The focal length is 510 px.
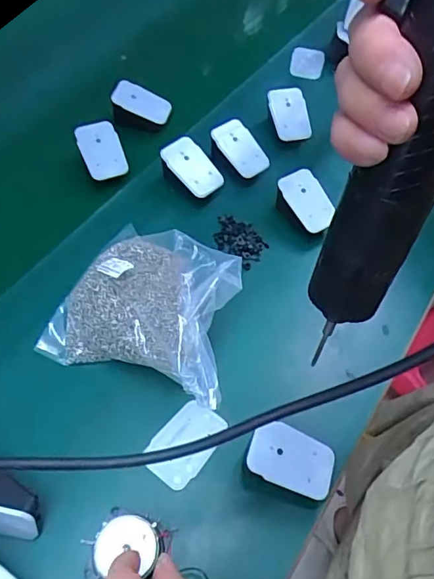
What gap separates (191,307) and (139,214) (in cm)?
20.3

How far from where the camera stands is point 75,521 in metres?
0.384

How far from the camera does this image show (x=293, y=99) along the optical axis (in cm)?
63.5

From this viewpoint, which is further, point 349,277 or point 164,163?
point 164,163

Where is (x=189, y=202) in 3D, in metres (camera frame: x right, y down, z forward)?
(-0.031, -0.097, 0.568)

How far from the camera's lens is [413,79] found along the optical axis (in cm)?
16.4

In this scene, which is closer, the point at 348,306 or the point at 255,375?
the point at 348,306

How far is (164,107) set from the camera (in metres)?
0.640

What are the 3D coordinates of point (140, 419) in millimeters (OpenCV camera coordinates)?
(-71, 119, 466)

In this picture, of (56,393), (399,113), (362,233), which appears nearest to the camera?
(399,113)

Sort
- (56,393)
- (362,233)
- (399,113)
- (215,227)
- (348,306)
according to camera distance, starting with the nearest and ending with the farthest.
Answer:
1. (399,113)
2. (362,233)
3. (348,306)
4. (56,393)
5. (215,227)

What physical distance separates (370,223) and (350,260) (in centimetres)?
1.9

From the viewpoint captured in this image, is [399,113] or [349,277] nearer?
[399,113]

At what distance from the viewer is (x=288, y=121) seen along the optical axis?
0.627m

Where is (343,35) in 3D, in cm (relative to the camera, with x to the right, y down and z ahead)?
(17.8, -36.0, 72.1)

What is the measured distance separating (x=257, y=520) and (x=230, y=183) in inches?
13.89

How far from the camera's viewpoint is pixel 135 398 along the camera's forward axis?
18.45 inches

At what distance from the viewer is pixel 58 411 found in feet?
1.618

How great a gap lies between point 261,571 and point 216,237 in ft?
1.052

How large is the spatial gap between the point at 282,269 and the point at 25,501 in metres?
0.316

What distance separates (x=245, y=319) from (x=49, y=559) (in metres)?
0.272

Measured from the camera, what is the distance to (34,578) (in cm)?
36.5

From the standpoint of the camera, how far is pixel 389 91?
0.169 meters
